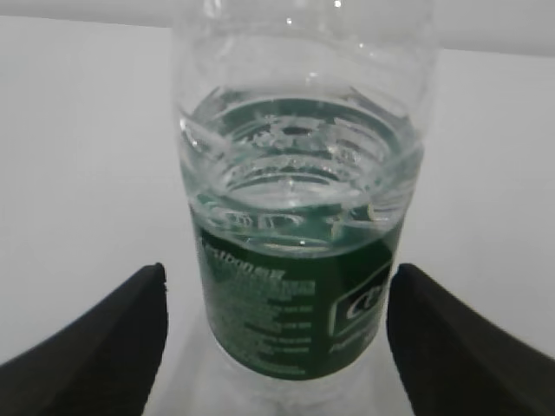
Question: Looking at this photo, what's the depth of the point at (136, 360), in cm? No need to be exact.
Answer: 10 centimetres

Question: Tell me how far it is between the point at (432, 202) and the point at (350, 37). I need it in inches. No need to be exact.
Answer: 9 inches

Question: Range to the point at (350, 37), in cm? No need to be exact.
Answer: 40 centimetres

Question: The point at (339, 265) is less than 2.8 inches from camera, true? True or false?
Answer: false

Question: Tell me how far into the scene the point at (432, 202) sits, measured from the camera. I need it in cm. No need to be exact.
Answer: 23 centimetres

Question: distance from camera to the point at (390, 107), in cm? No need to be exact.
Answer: 30 centimetres

